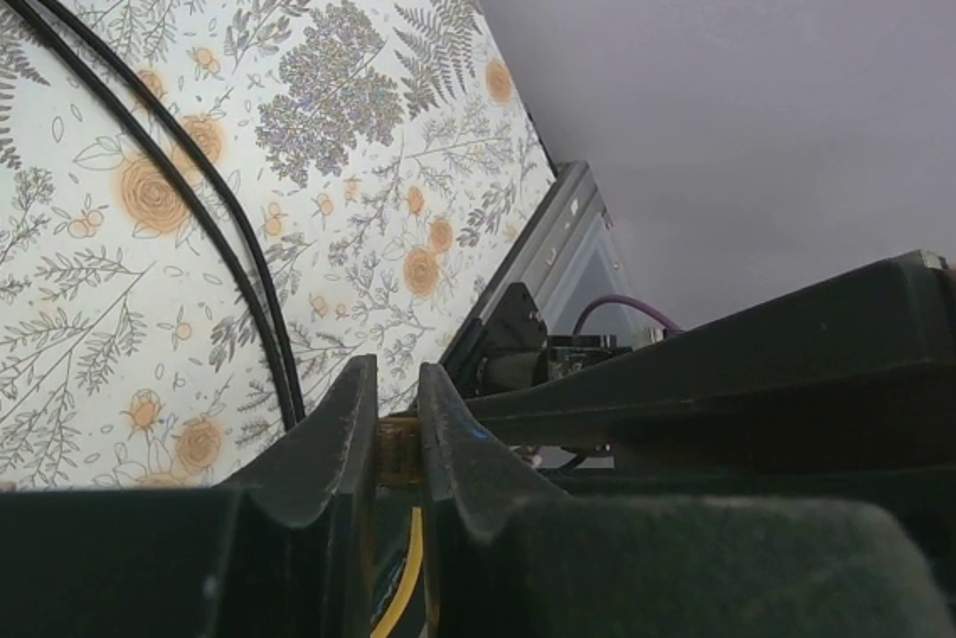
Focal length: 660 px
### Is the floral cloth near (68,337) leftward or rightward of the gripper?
Left

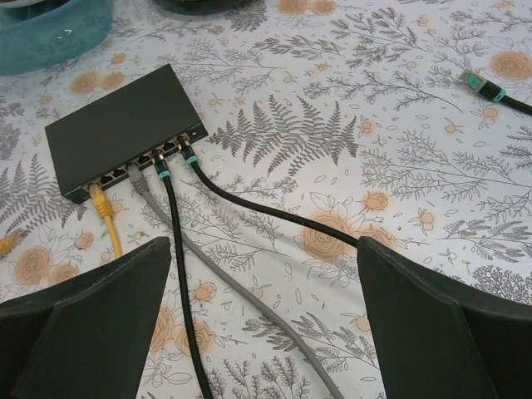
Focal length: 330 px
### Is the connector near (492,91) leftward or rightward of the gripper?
Right

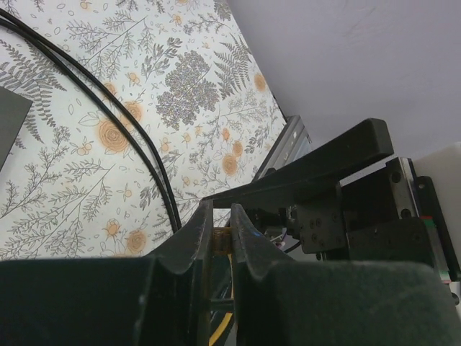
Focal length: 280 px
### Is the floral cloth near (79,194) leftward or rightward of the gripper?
Left

